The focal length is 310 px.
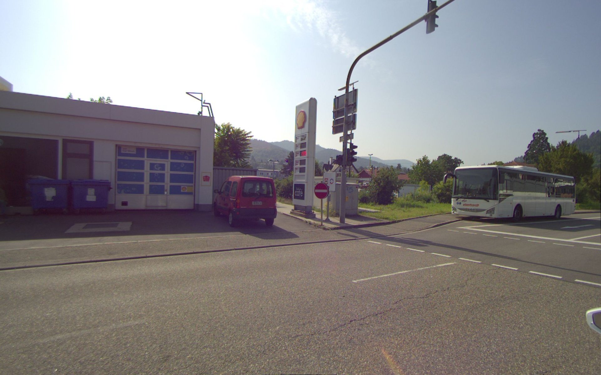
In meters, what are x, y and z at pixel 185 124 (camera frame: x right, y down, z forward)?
(-5.39, -2.89, 14.12)

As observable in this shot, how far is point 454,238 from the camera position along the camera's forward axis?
9.86m

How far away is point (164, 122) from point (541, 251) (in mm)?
14348

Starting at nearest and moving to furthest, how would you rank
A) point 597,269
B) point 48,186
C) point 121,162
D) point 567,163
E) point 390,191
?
point 597,269, point 48,186, point 121,162, point 390,191, point 567,163

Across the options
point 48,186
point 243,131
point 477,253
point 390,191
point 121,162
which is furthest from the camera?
point 390,191

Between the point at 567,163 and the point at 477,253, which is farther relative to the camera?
the point at 567,163

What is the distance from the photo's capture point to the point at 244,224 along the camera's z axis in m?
11.2

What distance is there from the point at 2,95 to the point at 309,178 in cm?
1187

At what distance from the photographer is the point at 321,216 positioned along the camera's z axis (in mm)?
13795

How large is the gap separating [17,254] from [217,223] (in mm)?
5596

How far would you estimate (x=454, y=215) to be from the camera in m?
17.8

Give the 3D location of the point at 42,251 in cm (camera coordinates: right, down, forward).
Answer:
(-568, 130, 673)

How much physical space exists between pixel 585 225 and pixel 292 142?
1482 cm

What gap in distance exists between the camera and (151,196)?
46.6ft

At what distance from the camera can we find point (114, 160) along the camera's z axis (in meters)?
13.5

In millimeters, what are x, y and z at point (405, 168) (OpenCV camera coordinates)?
(19361, -3830, 58087)

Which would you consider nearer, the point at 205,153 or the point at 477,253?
the point at 477,253

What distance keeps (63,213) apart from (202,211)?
5101mm

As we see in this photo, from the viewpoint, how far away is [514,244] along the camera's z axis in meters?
9.08

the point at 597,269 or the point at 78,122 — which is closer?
the point at 597,269

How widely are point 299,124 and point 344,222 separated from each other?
194 inches

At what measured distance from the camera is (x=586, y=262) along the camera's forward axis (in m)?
6.76

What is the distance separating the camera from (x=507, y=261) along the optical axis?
22.2ft
